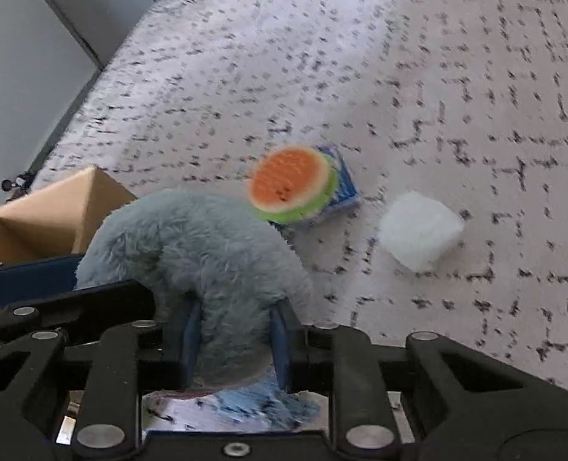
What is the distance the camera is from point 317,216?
1.061 feet

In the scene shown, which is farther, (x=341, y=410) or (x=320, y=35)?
(x=320, y=35)

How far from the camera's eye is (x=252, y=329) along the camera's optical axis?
0.135 metres

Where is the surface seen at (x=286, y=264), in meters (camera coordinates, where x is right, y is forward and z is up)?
(0.001, 0.143, -0.011)

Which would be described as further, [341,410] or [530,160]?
[530,160]

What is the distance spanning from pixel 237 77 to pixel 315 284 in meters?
0.295

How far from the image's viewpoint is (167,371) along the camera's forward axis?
0.293ft

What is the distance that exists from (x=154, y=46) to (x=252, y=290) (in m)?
0.592

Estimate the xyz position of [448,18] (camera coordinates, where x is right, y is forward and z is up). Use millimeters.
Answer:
(168, 400, 205)

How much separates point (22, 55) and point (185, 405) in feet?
5.193

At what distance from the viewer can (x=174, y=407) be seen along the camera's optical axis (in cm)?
30.9

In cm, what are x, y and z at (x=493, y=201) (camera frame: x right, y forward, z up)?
(14.1, 28.6, 1.7)

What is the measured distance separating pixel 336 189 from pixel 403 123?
0.312ft

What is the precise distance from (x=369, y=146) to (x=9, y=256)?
357 mm

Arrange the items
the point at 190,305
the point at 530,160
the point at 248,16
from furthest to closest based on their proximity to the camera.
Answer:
the point at 248,16
the point at 530,160
the point at 190,305

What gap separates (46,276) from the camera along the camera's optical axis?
17.9 centimetres

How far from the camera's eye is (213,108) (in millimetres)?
491

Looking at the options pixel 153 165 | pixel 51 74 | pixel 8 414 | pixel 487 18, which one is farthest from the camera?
pixel 51 74

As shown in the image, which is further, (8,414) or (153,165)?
(153,165)

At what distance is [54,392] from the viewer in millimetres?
75

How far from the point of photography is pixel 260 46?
522 mm

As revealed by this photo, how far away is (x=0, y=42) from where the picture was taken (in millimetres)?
1293

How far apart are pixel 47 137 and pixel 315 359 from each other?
172.4 cm
